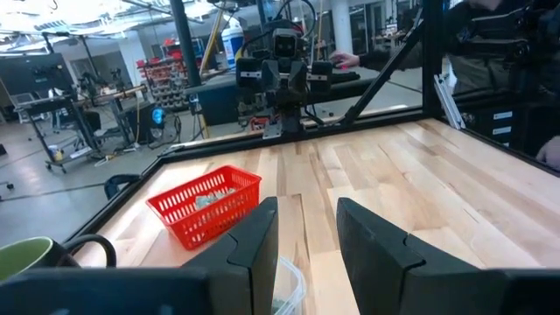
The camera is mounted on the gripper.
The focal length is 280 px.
> What left-right and up-down translation of the end effector aligns it with the mug @ (41,248), leaving depth alone (cm)?
left by 23.9 centimeters, down by 11.4 centimeters
> Do the fingers need to come up or go down in the wrist cam's view to aim at the red basket @ (195,224)?
down
> Forward gap along the gripper's axis between gripper tips and the red basket @ (195,224) (cm)?
22.5 centimeters
> To center the gripper on the red basket @ (195,224), go left or right?
left
> From the fingertips, how far forward (along the gripper axis) is the mug @ (41,248) (cm)?
12.3 centimeters
